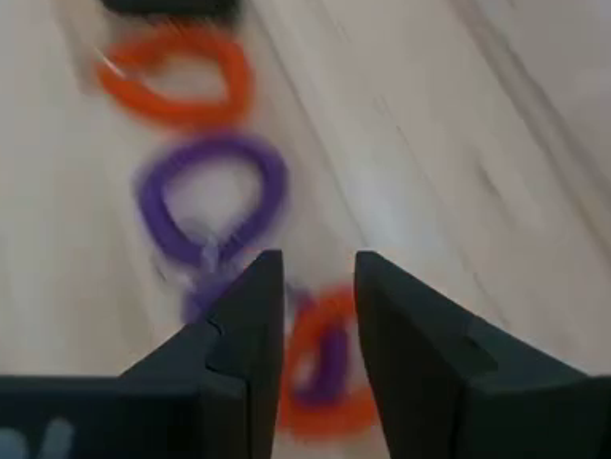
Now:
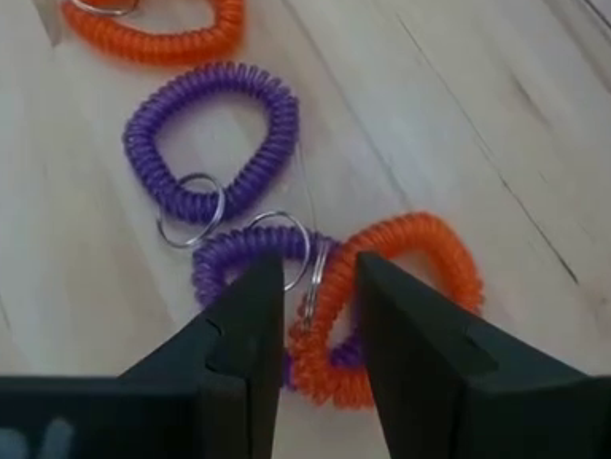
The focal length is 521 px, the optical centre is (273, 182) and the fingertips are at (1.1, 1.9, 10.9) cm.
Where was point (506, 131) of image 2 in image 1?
[470, 214]
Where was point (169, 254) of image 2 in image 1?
[162, 289]
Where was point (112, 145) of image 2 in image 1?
[122, 188]
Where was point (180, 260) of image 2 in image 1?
[171, 295]
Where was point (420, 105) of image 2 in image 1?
[397, 183]
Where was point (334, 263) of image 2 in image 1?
[308, 309]
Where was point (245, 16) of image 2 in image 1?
[251, 89]
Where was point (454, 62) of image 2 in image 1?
[429, 148]
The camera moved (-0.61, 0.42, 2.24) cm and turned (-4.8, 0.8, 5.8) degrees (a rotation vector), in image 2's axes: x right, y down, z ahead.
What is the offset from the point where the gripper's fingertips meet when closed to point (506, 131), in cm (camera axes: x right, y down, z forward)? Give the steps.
Match in image 1: (470, 214)
Lens distortion: small
Without the rotation = (470, 214) rotated by (4.8, -0.8, -5.8) degrees = (462, 151)
Parallax in x = 462 - 506 = -44 px
Pixels from centre = 462 - 273 = 189 px
Depth = (focal length * move right - pixels from centre * move ahead) / parallax = (521 * (-0.61) - 189 * 2.24) / (-44) = (-317.81 - 423.36) / (-44) = -741.17 / (-44) = 16.8 cm
Right of the camera = (x - centre x) * depth / focal length = (506 - 273) * 16.8 / 521 = 7.5 cm
Down from the camera = (y - centre y) * depth / focal length = (131 - 182) * 16.8 / 521 = -1.6 cm
Offset = (right, down, depth) - fingertips = (7.5, -1.6, 16.8) - (1.1, 1.9, 10.9) = (6.4, -3.5, 5.9) cm
Between the fingers? no
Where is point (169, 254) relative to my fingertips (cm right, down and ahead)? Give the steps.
Match in image 1: (162, 289)
Lens distortion: small
Without the rotation = (162, 289) rotated by (4.8, -0.8, -5.8) degrees = (165, 255)
Parallax in x = 165 - 169 = -4 px, too small to triangulate
Depth ~ 15.5 cm
Right of the camera = (x - centre x) * depth / focal length = (169 - 273) * 15.5 / 521 = -3.1 cm
Down from the camera = (y - centre y) * depth / focal length = (254 - 182) * 15.5 / 521 = 2.1 cm
Offset = (right, down, depth) - fingertips = (-3.1, 2.1, 15.5) - (1.1, 1.9, 10.9) = (-4.2, 0.2, 4.6) cm
Between the fingers? no
